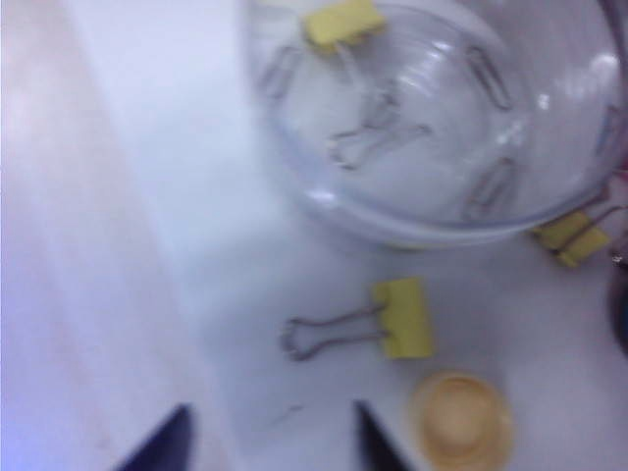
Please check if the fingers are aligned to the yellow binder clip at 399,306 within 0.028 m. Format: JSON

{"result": false}

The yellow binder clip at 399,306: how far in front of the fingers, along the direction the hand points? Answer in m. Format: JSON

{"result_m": 0.053}

